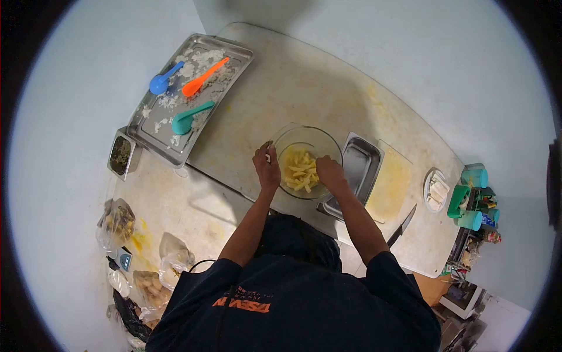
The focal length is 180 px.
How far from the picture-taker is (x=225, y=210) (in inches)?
25.77

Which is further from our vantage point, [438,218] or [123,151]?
[438,218]

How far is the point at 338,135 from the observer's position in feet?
2.327

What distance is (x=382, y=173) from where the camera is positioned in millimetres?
709

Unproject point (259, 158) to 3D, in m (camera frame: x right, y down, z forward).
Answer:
(-0.075, -0.072, 0.519)

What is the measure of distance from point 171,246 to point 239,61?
0.868 meters

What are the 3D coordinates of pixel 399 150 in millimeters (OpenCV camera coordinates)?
(540, -154, 716)

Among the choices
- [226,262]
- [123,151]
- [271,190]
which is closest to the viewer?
[226,262]

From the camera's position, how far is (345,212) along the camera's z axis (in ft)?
1.414

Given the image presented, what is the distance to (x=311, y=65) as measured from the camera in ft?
2.218

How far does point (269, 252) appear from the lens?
41.2cm

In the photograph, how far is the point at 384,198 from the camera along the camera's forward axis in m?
0.714

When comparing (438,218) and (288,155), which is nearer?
(288,155)

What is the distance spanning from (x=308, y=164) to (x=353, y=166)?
0.206 m

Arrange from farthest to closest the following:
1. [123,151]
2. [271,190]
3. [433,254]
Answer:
[433,254], [123,151], [271,190]

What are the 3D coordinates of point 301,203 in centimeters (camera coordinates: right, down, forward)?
(6.1, 7.5, 68.1)

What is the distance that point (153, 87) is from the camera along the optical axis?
557 millimetres

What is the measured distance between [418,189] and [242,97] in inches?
36.62

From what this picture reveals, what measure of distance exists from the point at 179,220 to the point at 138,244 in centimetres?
32.7

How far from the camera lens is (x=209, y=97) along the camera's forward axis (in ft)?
2.133

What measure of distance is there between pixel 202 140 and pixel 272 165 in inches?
13.58

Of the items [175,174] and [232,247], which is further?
[175,174]

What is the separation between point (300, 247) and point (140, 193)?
2.406 ft
